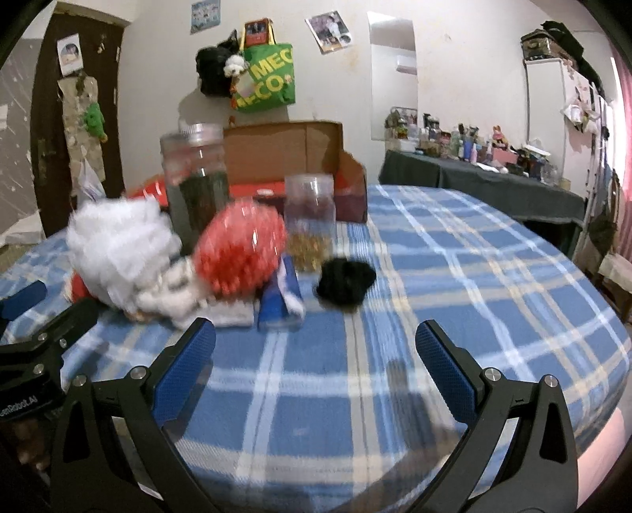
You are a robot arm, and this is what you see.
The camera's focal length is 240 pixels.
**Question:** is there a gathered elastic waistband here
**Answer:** no

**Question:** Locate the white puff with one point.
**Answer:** column 119, row 253

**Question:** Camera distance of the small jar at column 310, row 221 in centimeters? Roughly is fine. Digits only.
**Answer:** 19

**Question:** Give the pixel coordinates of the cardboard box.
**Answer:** column 288, row 158

